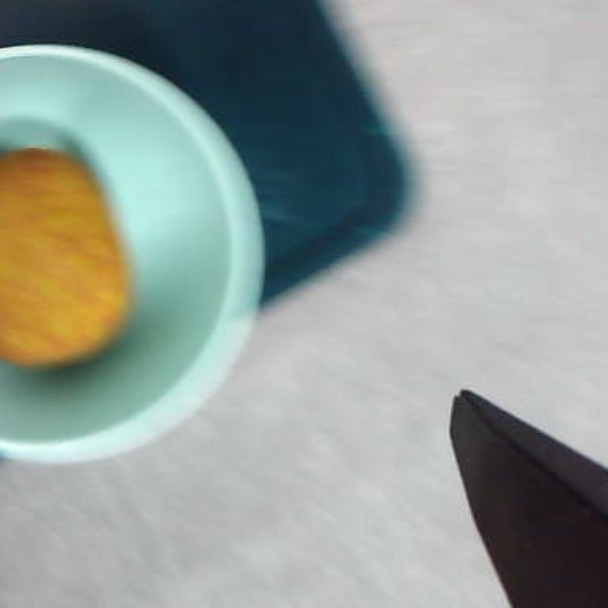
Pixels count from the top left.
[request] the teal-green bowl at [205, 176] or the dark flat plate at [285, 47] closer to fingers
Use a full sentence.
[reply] Between the teal-green bowl at [205, 176] and the dark flat plate at [285, 47], my fingertips are closest to the teal-green bowl.
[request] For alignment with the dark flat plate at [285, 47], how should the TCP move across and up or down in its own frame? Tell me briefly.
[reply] The gripper should go 3.3 centimetres right and 4.1 centimetres up.
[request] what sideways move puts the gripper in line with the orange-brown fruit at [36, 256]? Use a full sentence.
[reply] The side-to-side move that centers the gripper on the orange-brown fruit at [36, 256] is 5.2 centimetres left.
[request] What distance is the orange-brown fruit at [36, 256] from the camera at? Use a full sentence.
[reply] The estimated depth of the orange-brown fruit at [36, 256] from the camera is 22.6 centimetres.
